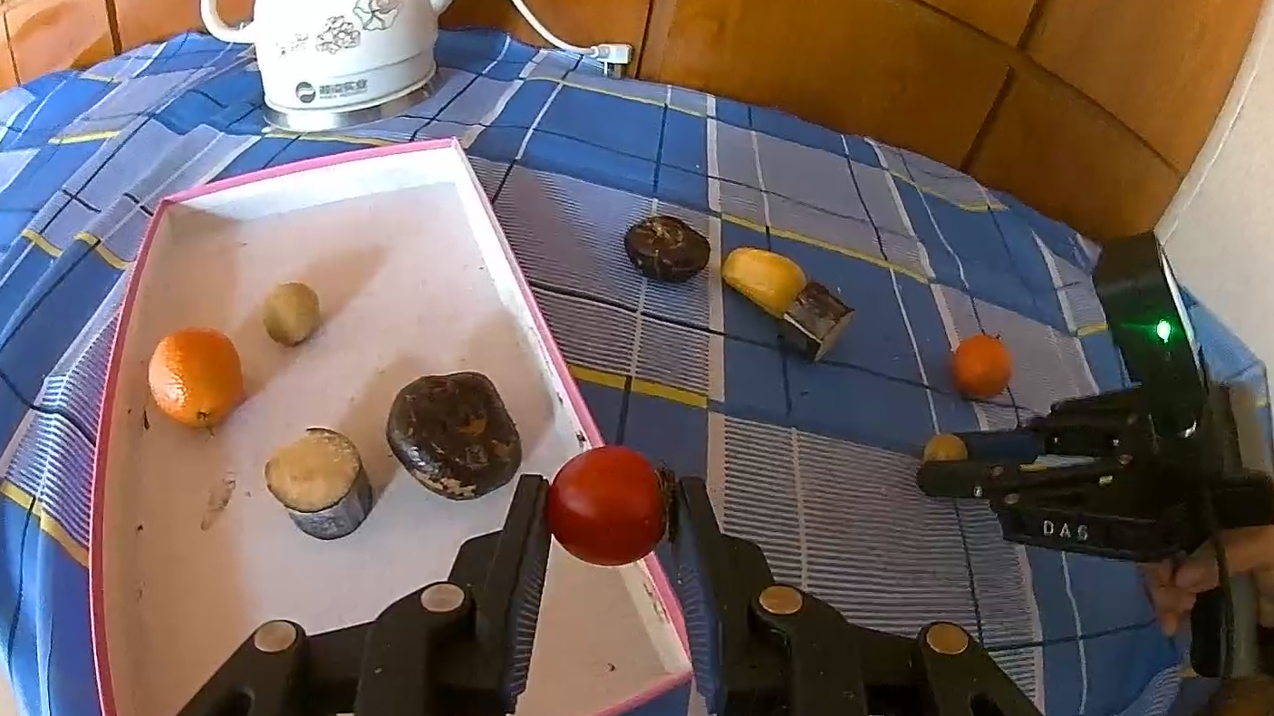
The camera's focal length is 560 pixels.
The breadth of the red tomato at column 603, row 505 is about 0.9 inches.
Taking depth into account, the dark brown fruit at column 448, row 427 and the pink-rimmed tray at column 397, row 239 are 5.7 inches apart.
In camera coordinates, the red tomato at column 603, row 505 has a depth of 4.2 inches.
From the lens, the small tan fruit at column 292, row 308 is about 8.4 inches away.
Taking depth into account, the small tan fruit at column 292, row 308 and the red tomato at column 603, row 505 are 7.0 inches apart.
